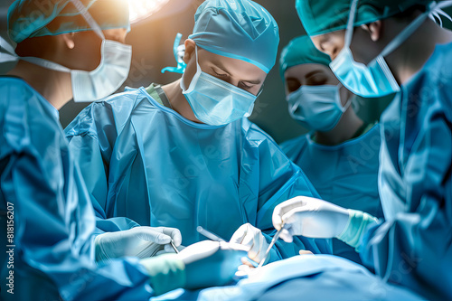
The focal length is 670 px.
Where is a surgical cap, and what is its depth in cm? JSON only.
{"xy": [301, 54], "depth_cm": 175.8}
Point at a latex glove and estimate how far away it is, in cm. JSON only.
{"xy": [136, 242], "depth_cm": 122.6}
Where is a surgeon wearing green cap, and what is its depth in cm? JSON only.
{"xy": [330, 135], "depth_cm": 177.8}
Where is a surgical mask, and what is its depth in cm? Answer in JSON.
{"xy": [216, 98], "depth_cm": 140.2}
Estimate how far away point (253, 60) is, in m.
1.40
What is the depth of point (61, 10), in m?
1.08
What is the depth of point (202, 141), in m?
1.44
